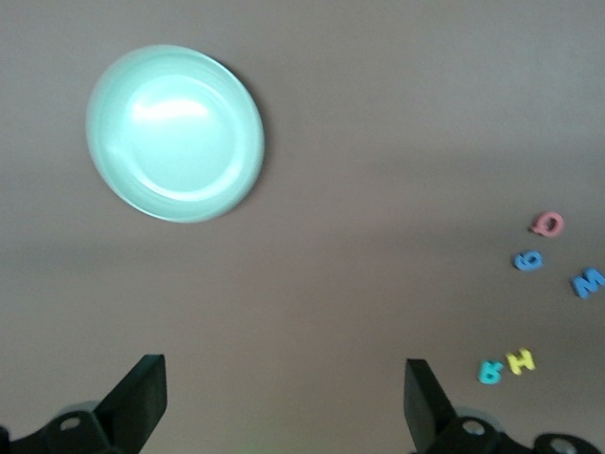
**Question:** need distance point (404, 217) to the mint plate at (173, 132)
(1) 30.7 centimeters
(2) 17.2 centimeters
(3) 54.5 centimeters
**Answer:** 1

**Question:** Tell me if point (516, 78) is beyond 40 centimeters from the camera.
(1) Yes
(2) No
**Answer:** 1

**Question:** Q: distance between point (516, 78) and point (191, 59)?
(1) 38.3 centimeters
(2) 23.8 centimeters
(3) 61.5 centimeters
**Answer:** 1

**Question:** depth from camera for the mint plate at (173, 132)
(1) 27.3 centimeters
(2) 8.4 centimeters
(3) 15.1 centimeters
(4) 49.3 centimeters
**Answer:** 4

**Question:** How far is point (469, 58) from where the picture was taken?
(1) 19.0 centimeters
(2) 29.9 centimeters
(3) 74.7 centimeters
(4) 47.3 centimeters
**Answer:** 4

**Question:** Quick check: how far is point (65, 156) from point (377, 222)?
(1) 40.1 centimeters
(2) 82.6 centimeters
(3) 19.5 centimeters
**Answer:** 1

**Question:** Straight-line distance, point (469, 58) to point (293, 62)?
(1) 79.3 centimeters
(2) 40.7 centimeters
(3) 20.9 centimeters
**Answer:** 3

